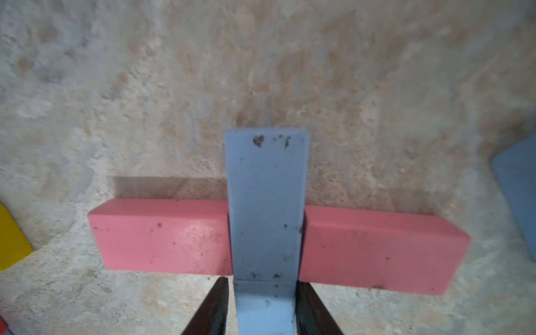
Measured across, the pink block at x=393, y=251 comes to 3.0 cm.
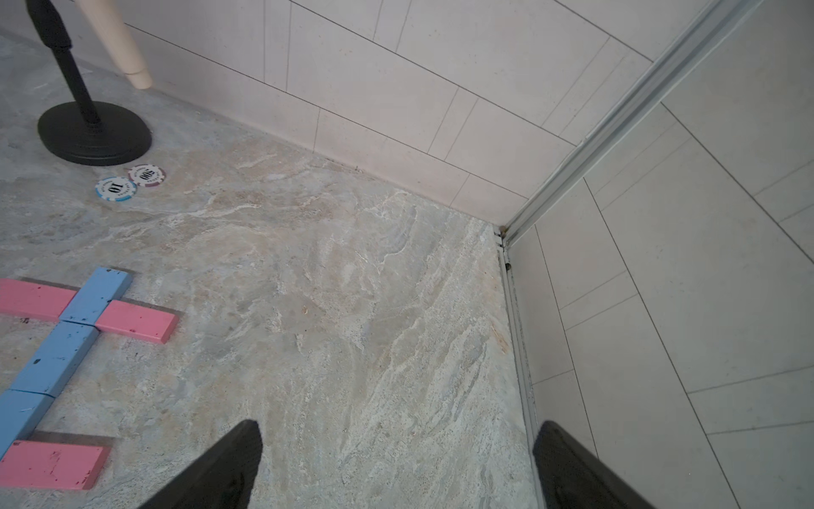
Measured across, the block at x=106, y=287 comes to 3.3 cm.
